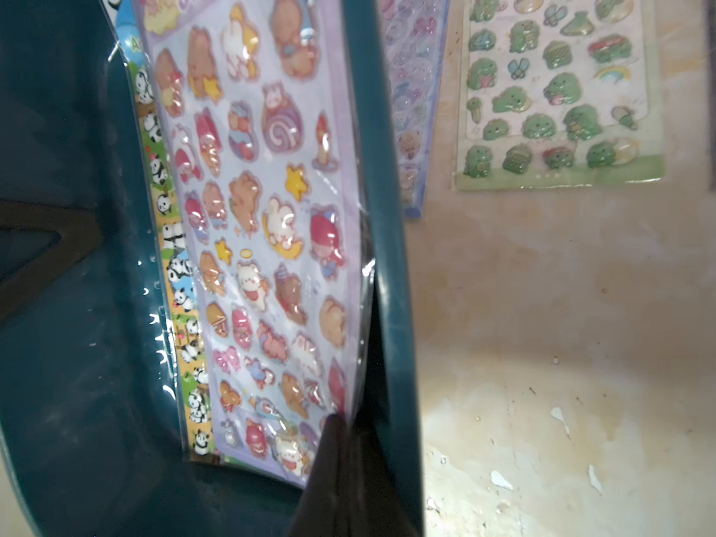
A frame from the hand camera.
[INFO] pixel <424, 209> to pixel <33, 201> depth separation: 6.9 cm
[INFO] pixel <155, 288> distance from viewpoint: 15.5 cm
[INFO] proximity winner pixel <430, 143> vs pixel <36, 347>: pixel <36, 347>
[INFO] distance pixel <155, 288> to pixel <424, 209>: 16.0 cm
[INFO] farther from lens, pixel <349, 344> or pixel <595, 140>: pixel <595, 140>
